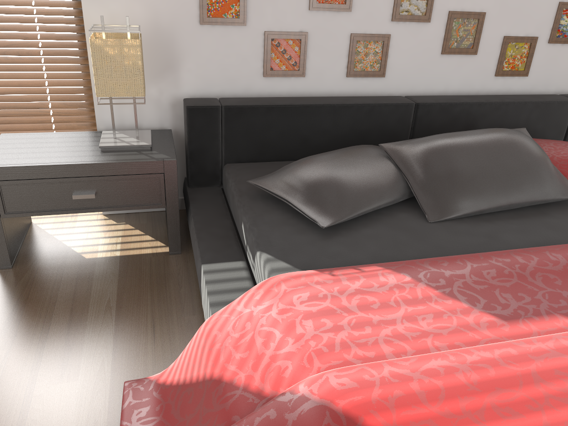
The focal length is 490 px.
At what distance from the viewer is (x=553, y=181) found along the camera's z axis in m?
1.94

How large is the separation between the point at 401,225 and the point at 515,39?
4.66 ft

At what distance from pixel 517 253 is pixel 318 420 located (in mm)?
929

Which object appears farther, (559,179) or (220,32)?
(220,32)

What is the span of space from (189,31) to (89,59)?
0.43m

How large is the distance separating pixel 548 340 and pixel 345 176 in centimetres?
87

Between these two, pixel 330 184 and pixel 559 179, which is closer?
pixel 330 184

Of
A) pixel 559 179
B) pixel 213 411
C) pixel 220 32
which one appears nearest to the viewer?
pixel 213 411

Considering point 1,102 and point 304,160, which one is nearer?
point 304,160

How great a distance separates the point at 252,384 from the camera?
1.12 m

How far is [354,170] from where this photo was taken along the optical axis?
1836mm

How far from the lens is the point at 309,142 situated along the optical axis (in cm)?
228

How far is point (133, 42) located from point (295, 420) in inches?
57.1

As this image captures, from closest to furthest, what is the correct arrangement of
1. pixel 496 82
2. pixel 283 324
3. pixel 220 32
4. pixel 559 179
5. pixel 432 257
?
pixel 283 324, pixel 432 257, pixel 559 179, pixel 220 32, pixel 496 82

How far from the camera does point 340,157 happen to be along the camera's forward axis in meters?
1.90

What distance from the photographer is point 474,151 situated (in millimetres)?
1896

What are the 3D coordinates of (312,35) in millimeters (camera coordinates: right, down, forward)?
(128, -813, 2250)

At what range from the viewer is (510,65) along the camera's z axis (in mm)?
2573

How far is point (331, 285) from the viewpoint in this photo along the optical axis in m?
1.33

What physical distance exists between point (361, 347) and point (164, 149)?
48.3 inches

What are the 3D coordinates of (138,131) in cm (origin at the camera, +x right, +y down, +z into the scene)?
(-63, -35, 212)

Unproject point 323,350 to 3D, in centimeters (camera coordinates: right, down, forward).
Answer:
(9, 31, 111)

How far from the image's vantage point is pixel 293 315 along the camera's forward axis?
1225 millimetres
